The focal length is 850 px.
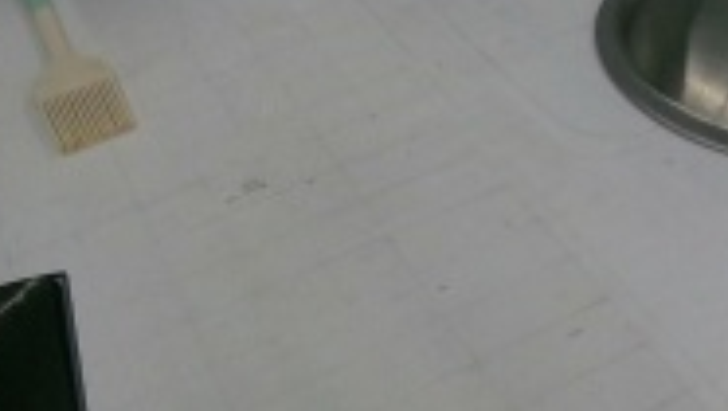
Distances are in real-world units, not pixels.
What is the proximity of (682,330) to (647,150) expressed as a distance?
0.080 meters

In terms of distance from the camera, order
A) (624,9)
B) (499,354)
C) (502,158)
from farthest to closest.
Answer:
1. (624,9)
2. (502,158)
3. (499,354)

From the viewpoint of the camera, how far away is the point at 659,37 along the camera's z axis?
13.57 inches

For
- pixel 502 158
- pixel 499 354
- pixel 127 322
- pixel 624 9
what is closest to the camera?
pixel 499 354

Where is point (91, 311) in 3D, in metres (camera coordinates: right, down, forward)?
(-0.089, 0.035, 0.280)

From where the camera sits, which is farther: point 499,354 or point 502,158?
point 502,158

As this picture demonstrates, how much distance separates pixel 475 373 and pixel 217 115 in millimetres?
157

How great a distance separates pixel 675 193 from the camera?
29.2cm

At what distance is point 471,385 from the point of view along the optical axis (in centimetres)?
24.6

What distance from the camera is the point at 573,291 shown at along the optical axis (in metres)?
0.267

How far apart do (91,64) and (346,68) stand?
110 mm

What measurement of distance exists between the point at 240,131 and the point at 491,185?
0.101 metres

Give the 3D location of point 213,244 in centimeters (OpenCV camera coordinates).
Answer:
(-5.1, 1.4, 29.5)

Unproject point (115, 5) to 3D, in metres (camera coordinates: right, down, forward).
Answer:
(-0.115, -0.092, 0.406)

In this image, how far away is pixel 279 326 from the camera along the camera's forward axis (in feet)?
0.881

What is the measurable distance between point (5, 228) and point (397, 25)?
0.588 feet

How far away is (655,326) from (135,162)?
0.650 ft

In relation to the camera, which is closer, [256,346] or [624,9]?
[256,346]

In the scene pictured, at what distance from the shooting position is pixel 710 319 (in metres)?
0.254

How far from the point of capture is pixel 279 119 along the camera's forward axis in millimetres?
338

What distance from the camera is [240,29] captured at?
15.11 inches

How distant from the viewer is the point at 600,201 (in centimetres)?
29.2

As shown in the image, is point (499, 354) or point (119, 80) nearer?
point (499, 354)
